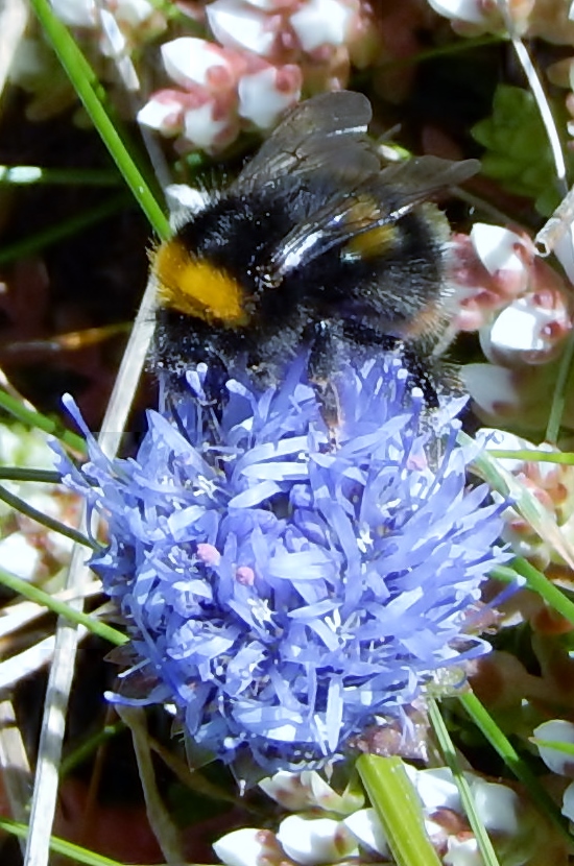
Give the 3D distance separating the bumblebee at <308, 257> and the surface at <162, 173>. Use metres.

approx. 0.029 metres

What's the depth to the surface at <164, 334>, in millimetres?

approx. 97 millimetres

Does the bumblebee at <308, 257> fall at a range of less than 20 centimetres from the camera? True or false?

true

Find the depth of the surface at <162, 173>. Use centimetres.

approx. 12.2 centimetres

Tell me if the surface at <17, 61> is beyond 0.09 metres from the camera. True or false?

true

